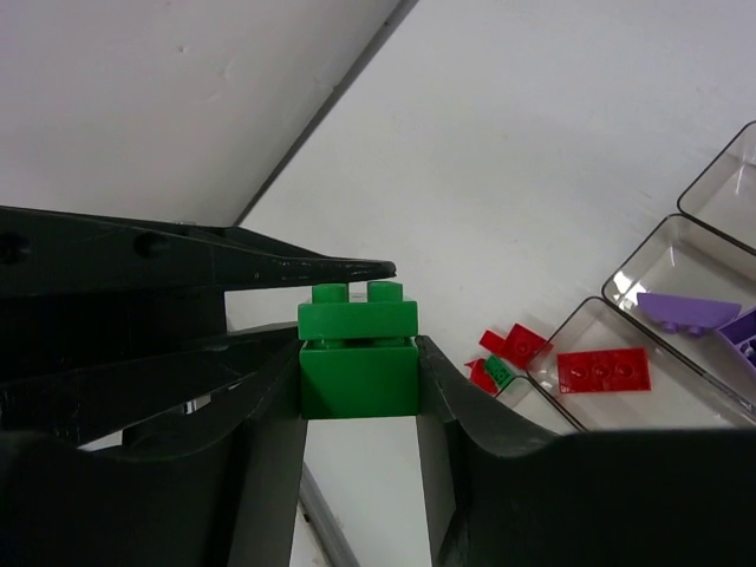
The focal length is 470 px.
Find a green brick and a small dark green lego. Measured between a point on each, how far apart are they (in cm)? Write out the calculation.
Green brick: at (339, 318), depth ≈ 12.7 cm
Small dark green lego: at (358, 357), depth ≈ 12.4 cm
Gap in the image plane ≈ 1.1 cm
Depth gap = 12.7 - 12.4 = 0.3 cm
Total distance = √(gap in the image plane² + depth gap²) = √(1.1² + 0.3²) = 1.1 cm
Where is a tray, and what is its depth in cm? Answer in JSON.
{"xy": [680, 401], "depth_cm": 34.1}
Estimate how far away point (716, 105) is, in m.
0.38
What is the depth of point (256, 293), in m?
0.62
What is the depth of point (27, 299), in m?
0.13
